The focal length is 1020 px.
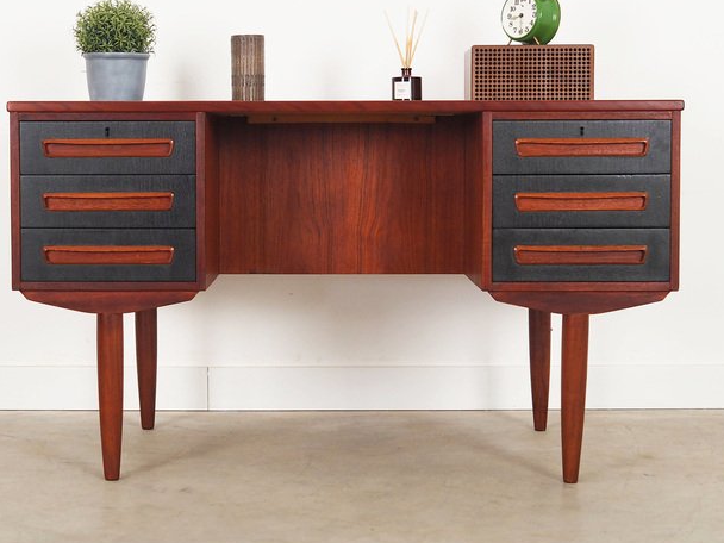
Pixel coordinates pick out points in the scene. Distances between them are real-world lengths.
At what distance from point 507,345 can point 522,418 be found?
20cm

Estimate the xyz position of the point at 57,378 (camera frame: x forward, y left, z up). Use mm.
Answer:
(2765, 828, -290)

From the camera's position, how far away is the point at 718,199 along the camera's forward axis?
9.11 ft

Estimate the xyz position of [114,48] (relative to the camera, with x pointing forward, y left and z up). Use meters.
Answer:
(2.25, 0.55, 0.50)

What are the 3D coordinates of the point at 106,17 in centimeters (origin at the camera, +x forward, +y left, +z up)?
(224, 57, 57)

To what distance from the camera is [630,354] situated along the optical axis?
9.21 feet

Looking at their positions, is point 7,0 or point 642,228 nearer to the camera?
point 642,228

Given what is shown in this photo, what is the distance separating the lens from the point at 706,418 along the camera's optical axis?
8.85ft

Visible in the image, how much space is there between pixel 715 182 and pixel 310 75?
1.13 metres

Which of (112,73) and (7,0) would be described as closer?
(112,73)

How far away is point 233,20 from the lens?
270 centimetres

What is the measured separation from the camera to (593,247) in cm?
208

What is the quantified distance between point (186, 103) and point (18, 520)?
0.87m

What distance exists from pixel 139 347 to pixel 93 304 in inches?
18.1

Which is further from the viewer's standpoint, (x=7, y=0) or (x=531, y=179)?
(x=7, y=0)

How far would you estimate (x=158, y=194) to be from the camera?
6.78 feet

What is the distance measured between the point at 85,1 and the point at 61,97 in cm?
26

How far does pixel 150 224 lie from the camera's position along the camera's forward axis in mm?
2077

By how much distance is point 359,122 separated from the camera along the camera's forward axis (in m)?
2.43

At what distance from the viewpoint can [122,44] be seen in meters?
2.25

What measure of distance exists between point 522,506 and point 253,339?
1008 mm
